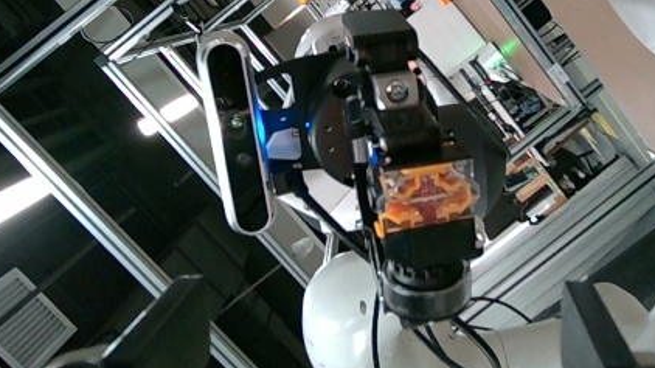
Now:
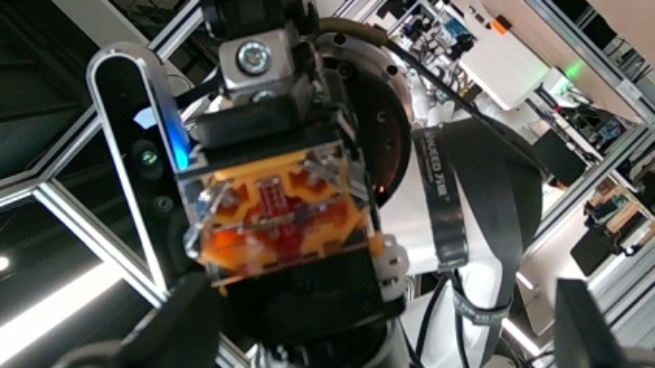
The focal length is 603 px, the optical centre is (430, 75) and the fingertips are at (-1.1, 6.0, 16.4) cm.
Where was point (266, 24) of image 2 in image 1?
[397, 64]
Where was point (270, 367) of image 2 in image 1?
[396, 276]
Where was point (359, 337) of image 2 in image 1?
[454, 268]
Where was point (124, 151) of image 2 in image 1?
[221, 117]
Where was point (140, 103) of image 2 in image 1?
[236, 81]
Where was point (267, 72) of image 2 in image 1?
[405, 100]
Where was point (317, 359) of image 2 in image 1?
[432, 277]
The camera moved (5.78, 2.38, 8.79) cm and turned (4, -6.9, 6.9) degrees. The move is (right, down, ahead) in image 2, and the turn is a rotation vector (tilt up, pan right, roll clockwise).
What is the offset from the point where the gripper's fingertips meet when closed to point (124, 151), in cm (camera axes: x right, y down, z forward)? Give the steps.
Match in image 1: (221, 117)
Lens distortion: small
Without the rotation = (221, 117) rotated by (-4, 6.9, -6.9) degrees = (307, 177)
Disparity in x = 307 - 124 = 183 px
Pixels from centre = 307 - 430 = -123 px
Depth = (focal length * move right - pixels from centre * move ahead) / disparity = (603 * 5.78 - (-123) * 8.79) / 183 = (3485.34 - (-1081.17)) / 183 = 4566.51 / 183 = 25.0 cm
Right of the camera = (x - centre x) * depth / focal length = (124 - 430) * 25.0 / 603 = -12.7 cm
Down from the camera = (y - centre y) * depth / focal length = (151 - 75) * 25.0 / 603 = 3.2 cm
From the fingertips = (right, down, depth) - fingertips = (-12.7, 3.2, 25.0) - (-1.1, 6.0, 16.4) = (-11.6, -2.8, 8.6) cm
Between the fingers? no
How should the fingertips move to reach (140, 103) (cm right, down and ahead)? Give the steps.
Match in image 1: (236, 81)
Lens distortion: small
Without the rotation = (236, 81) rotated by (-4, 6.9, -6.9) degrees = (317, 141)
Disparity in x = 317 - 140 = 177 px
Pixels from centre = 317 - 430 = -113 px
Depth = (focal length * move right - pixels from centre * move ahead) / disparity = (603 * 5.78 - (-113) * 8.79) / 177 = (3485.34 - (-993.27)) / 177 = 4478.61 / 177 = 25.3 cm
Right of the camera = (x - centre x) * depth / focal length = (140 - 430) * 25.3 / 603 = -12.2 cm
Down from the camera = (y - centre y) * depth / focal length = (103 - 75) * 25.3 / 603 = 1.2 cm
From the fingertips = (right, down, depth) - fingertips = (-12.2, 1.2, 25.3) - (-1.1, 6.0, 16.4) = (-11.1, -4.8, 8.9) cm
Between the fingers? no
